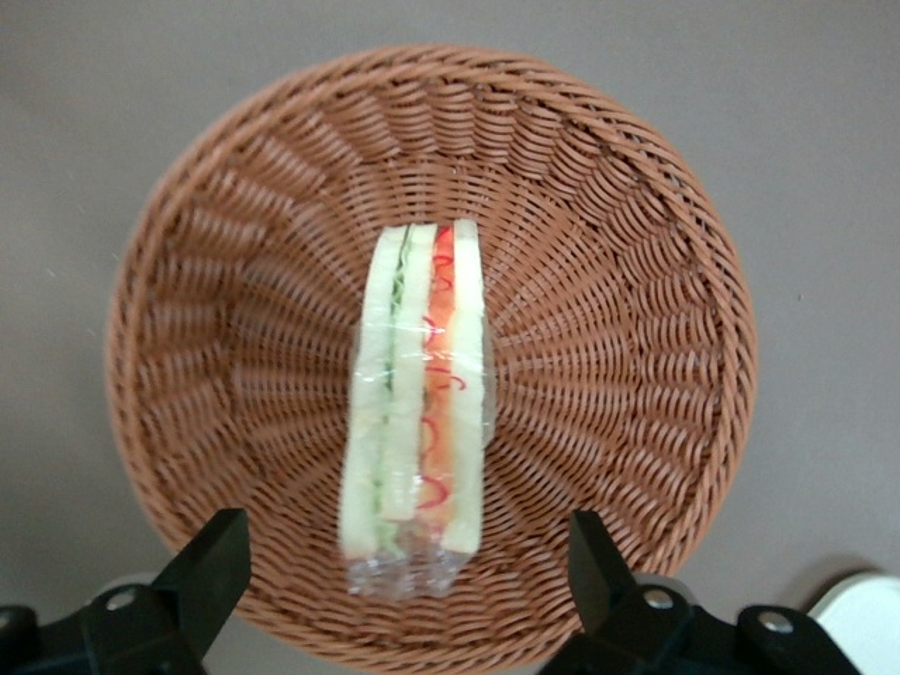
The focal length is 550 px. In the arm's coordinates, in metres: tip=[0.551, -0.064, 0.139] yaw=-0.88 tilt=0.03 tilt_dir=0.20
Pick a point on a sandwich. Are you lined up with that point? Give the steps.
Sandwich: at (419, 408)
Spot straight below the gripper: (416, 493)
Error right in the image ≈ 0.001 m
Error up in the image ≈ 0.024 m
Image right, in the arm's axes = (cos(yaw), sin(yaw)) = (cos(-0.88), sin(-0.88)) = (0.637, -0.771)
Image up, in the arm's axes = (-sin(yaw), cos(yaw)) = (0.771, 0.637)
Move = error right × image right + error up × image up = 0.001 × (0.637, -0.771) + 0.024 × (0.771, 0.637) = (0.019, 0.015) m
New position = tip + move = (0.551, -0.064) + (0.019, 0.015) = (0.570, -0.049) m
Distance to move = √(0.019² + 0.015²) = 0.024 m
Lined up (within 0.02 m)? 0.024 ≥ 0.02, so no
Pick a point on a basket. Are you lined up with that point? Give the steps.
Basket: at (211, 324)
Spot straight below the gripper: (416, 493)
Error right in the image ≈ -0.108 m
Error up in the image ≈ 0.048 m
Image right, in the arm's axes = (cos(yaw), sin(yaw)) = (cos(-0.88), sin(-0.88)) = (0.637, -0.771)
Image up, in the arm's axes = (-sin(yaw), cos(yaw)) = (0.771, 0.637)
Move = error right × image right + error up × image up = -0.108 × (0.637, -0.771) + 0.048 × (0.771, 0.637) = (-0.032, 0.114) m
New position = tip + move = (0.551, -0.064) + (-0.032, 0.114) = (0.519, 0.050) m
Distance to move = √((-0.032)² + 0.114²) = 0.118 m
Lined up (within 0.02 m)? 0.118 ≥ 0.02, so no
